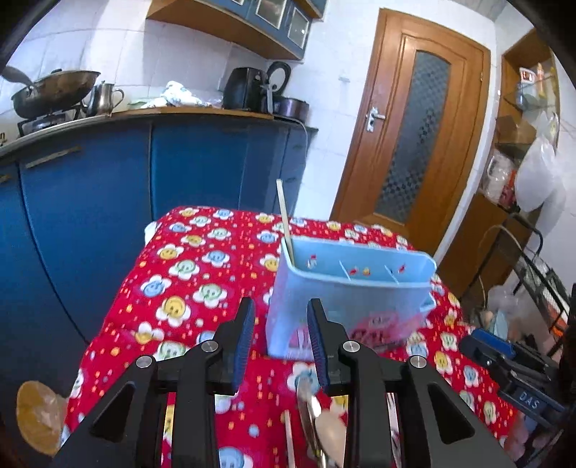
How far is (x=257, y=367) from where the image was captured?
195 millimetres

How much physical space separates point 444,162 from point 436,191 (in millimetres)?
218

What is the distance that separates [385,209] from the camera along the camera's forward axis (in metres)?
1.449

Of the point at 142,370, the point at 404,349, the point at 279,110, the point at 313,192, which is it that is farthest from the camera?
the point at 313,192

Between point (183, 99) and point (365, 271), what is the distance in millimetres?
698

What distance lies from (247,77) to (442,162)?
4.280 feet

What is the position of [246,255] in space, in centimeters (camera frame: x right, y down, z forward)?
(-5.8, 1.3, 34.6)

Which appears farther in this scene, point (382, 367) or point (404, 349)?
point (404, 349)

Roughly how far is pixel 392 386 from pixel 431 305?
0.208 meters

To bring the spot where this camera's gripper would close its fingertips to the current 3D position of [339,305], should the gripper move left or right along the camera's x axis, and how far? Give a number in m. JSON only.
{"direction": "right", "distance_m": 0.047}

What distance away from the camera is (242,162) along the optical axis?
0.907 meters

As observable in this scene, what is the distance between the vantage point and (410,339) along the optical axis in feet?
0.884

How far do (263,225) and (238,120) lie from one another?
0.561 m

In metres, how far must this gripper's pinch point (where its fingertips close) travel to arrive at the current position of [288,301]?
0.047

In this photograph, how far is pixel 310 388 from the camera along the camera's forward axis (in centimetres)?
18.1

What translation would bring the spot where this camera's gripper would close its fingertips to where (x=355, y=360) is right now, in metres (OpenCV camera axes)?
(0.026, 0.006, -0.061)

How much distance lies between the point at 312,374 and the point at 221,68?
60.33 inches

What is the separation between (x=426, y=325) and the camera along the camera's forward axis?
0.968 ft

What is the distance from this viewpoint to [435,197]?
124.5cm

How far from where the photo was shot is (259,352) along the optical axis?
0.727ft

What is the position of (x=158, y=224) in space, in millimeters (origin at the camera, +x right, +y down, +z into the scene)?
(-266, -48, 423)

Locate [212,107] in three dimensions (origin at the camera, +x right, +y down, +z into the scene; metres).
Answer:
(-0.229, -0.456, 0.597)

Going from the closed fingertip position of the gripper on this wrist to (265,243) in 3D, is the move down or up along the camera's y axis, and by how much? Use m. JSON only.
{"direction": "up", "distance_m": 0.041}

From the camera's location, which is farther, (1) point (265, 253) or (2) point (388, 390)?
(1) point (265, 253)

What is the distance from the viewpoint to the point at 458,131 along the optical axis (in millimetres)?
970

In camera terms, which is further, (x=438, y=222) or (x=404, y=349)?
(x=438, y=222)

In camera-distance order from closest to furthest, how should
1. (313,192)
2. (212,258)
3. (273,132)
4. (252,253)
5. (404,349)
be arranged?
(404,349)
(212,258)
(252,253)
(273,132)
(313,192)
